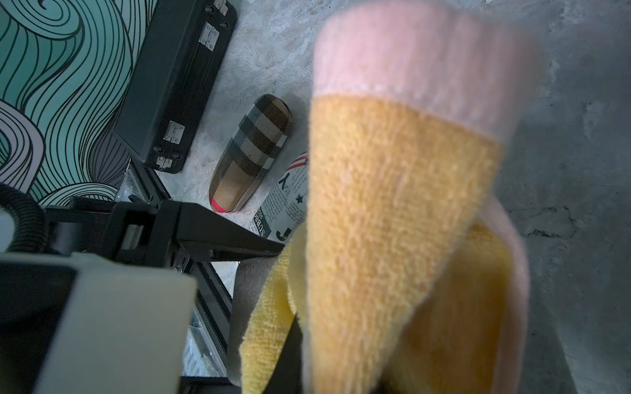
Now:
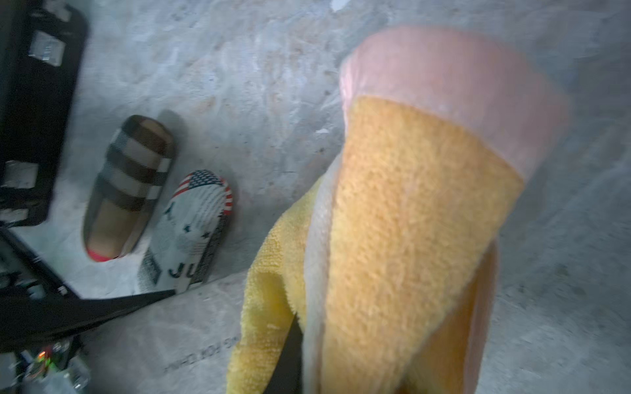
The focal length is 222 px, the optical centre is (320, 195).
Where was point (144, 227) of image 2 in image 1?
[254, 190]
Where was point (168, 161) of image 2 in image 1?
[285, 137]
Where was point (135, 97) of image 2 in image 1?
[264, 80]
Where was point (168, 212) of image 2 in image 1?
[282, 181]
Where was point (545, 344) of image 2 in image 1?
out of view
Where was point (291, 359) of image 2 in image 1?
on the gripper
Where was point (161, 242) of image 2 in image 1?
[273, 206]
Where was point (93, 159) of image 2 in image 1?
[222, 128]
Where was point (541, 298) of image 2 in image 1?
out of view
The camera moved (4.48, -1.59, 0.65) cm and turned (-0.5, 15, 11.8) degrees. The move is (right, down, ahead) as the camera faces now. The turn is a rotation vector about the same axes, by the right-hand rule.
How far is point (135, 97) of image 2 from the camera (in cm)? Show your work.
Same point in image 1: (264, 80)
Lens distortion: small, but non-square pixels can throw off triangulation
Estimated depth: about 29.4 cm
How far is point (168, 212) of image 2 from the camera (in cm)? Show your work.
Same point in image 1: (282, 181)
Lens distortion: small
Corrected for the turn = (282, 181) rotated by (0.5, -15, -11.8) degrees = (216, 193)
Disparity in x = 216 - 168 = 48 px
Pixels from centre = 216 - 320 = -104 px
Depth = (focal length * move right - pixels from centre * move ahead) / disparity = (222 * 4.48 - (-104) * 0.65) / 48 = (994.56 - (-67.6)) / 48 = 1062.16 / 48 = 22.1 cm
